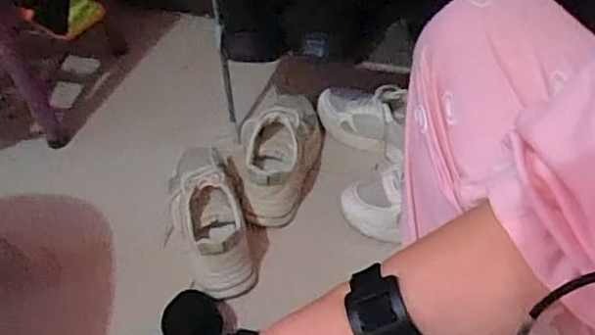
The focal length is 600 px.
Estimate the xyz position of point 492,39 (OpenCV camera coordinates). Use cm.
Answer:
(13.1, -8.5, 40.1)

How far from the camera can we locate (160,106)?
3.457 feet

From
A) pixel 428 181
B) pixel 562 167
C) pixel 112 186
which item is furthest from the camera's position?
pixel 112 186

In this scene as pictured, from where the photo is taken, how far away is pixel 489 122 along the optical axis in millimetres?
405

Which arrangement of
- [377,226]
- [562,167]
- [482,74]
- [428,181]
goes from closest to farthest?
1. [562,167]
2. [482,74]
3. [428,181]
4. [377,226]

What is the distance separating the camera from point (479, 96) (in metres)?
0.406

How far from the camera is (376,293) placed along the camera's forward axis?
0.364 meters

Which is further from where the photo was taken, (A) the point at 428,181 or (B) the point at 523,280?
(A) the point at 428,181

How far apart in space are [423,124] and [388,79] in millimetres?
472

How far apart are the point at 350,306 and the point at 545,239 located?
121 millimetres

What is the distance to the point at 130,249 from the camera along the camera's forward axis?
89.9cm

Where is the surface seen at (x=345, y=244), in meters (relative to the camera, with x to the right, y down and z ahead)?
(0.083, 0.132, 1.025)

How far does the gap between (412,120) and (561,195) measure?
18.1cm

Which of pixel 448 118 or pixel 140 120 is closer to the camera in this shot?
pixel 448 118

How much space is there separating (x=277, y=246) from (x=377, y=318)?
67.0 cm

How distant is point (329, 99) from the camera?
3.135ft

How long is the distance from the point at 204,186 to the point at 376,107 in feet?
0.956

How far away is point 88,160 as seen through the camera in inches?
38.57

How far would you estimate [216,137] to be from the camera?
3.365 feet

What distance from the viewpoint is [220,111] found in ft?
3.507

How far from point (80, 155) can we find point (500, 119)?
759 mm

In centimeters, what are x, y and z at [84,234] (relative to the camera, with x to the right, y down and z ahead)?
(-31.1, 9.8, 87.6)

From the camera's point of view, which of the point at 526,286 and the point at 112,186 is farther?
the point at 112,186
